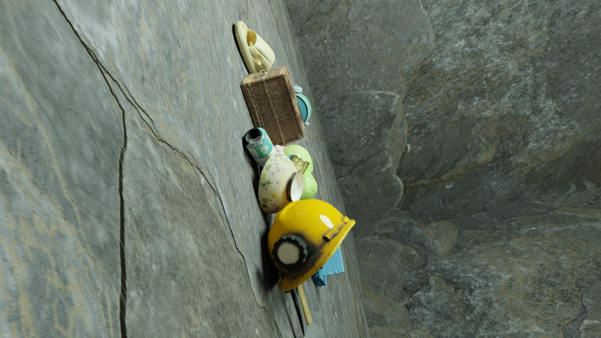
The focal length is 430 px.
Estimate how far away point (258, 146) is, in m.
0.953
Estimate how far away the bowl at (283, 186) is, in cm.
99.0
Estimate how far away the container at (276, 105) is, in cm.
112.0
